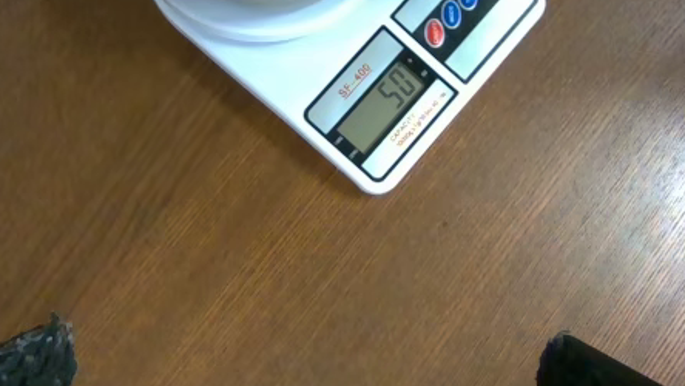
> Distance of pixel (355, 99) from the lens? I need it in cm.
27
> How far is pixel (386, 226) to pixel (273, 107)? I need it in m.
0.09
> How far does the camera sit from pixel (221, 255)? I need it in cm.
28
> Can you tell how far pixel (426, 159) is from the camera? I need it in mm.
289
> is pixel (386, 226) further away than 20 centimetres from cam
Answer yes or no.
Yes
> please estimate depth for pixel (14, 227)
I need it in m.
0.28
